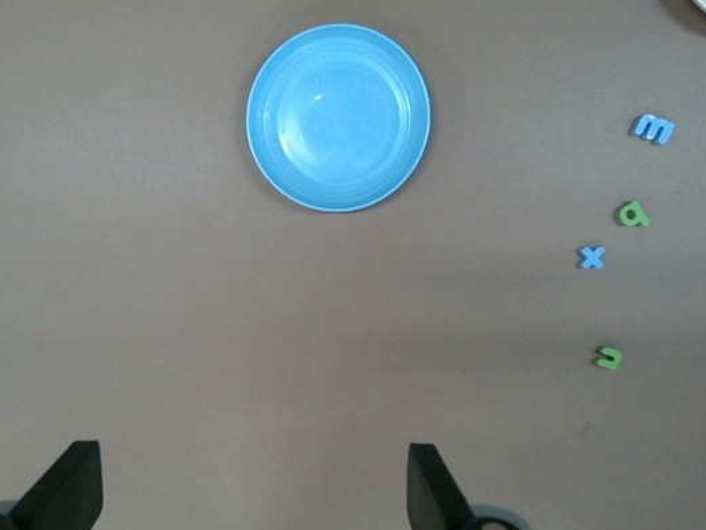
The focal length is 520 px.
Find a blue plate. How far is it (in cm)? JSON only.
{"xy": [338, 108], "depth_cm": 58.5}
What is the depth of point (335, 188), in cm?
59.3
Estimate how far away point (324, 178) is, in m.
0.596
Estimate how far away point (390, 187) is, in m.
0.577
